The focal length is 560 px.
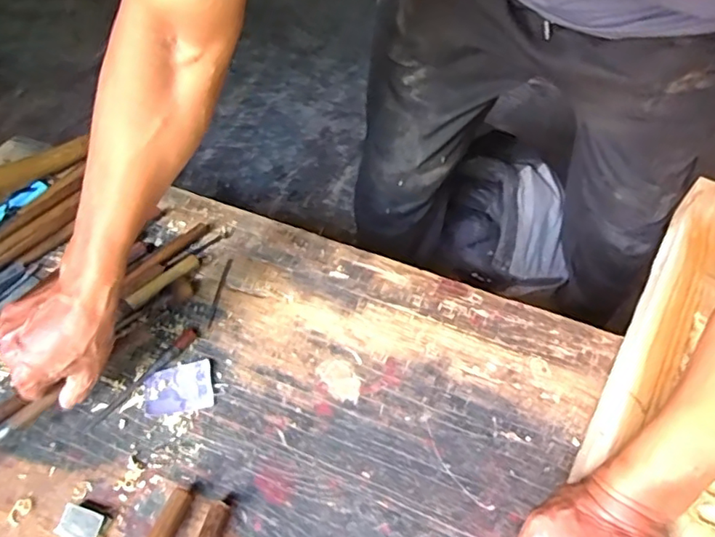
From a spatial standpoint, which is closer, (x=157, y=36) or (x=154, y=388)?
(x=157, y=36)

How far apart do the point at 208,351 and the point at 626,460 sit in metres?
0.421

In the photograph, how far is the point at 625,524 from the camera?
0.446m

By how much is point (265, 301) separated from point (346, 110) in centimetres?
118.2

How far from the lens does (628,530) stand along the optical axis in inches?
17.44

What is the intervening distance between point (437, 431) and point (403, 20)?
0.465 m

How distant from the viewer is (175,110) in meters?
0.441

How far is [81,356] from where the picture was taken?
487mm

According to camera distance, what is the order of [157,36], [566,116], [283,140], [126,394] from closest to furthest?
1. [157,36]
2. [126,394]
3. [566,116]
4. [283,140]

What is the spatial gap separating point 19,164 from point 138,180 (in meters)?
0.443

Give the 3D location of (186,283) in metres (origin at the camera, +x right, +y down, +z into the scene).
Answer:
(-0.210, 0.018, 0.673)

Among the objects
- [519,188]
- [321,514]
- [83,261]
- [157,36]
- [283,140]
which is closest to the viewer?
[157,36]

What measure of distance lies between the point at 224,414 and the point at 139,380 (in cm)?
10.4

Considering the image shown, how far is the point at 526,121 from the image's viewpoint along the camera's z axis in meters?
1.468

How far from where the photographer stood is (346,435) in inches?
22.95

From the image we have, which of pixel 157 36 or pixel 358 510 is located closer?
pixel 157 36

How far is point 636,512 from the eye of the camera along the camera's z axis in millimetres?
452

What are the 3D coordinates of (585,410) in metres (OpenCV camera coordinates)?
(0.243, 0.152, 0.622)

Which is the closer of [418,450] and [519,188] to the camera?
[418,450]

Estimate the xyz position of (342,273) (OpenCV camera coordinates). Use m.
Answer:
(-0.020, 0.006, 0.718)

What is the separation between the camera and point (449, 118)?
718mm

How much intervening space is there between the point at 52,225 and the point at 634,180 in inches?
30.10

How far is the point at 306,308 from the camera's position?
26.70 inches
